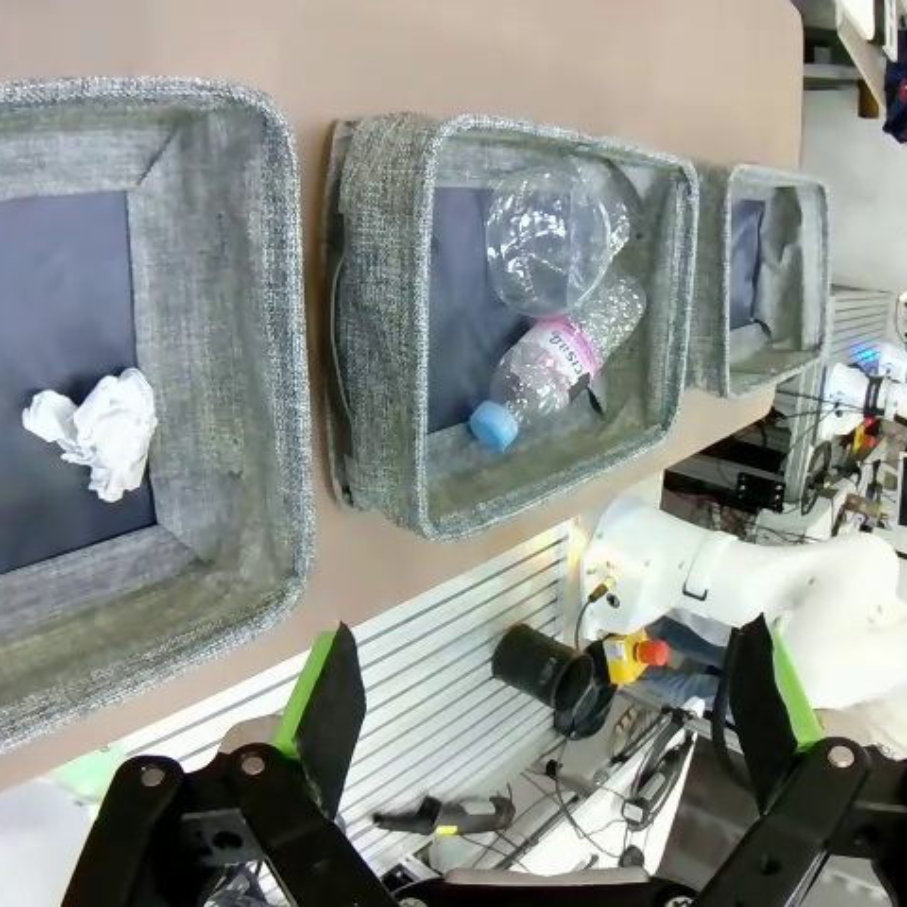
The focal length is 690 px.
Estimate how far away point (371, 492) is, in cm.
36.6
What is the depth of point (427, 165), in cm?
27.9
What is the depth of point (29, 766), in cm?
27.2
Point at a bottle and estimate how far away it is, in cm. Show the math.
Position in the image: (560, 354)
Edges: (527, 333), (585, 385)
Span in the image = sqrt((585 - 527)**2 + (385 - 333)**2) = 78 px
True span ~ 5.3 cm
Distance from the camera = focal length * true span / span in the image = 690 * 5.3 / 78 = 46.9 cm
